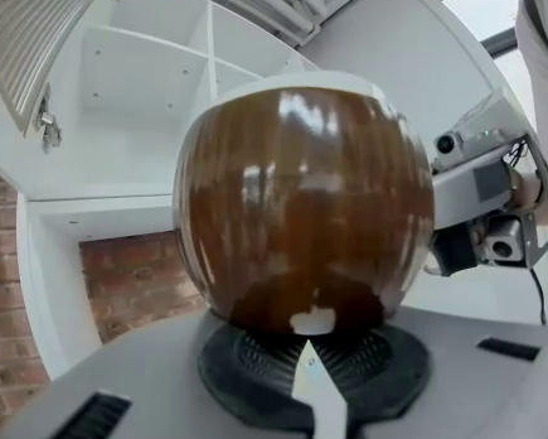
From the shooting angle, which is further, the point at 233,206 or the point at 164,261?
the point at 164,261

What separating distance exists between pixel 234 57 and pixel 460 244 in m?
0.900

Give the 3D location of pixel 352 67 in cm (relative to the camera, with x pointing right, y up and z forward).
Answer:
(51.1, 104.6, 98.4)

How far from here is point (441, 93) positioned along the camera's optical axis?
644mm

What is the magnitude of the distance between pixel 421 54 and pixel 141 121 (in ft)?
4.660

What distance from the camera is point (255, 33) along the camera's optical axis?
0.519 metres

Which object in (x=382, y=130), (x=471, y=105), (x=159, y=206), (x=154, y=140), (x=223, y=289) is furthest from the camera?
(x=471, y=105)

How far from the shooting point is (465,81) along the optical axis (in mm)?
529

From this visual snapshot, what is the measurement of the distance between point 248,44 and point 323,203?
2.801ft

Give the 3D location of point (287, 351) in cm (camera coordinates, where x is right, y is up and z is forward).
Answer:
(0.5, -6.2, 8.3)

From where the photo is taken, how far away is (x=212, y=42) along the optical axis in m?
0.353

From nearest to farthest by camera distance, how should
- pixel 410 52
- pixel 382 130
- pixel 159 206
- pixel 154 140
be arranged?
pixel 382 130 → pixel 159 206 → pixel 154 140 → pixel 410 52

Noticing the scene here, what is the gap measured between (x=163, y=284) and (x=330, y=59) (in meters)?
1.657

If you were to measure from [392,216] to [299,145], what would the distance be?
3.6 cm

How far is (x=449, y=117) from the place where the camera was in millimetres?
650

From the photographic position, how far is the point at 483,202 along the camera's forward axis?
0.213ft

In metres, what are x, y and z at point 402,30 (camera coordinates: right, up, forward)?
(0.775, 1.186, 0.673)

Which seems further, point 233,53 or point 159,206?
point 233,53

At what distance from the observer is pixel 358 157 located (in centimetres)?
5.0

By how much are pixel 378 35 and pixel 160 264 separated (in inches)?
66.23

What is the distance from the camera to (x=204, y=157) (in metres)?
0.063

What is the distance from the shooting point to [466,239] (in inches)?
4.20

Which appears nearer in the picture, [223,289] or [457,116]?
[223,289]
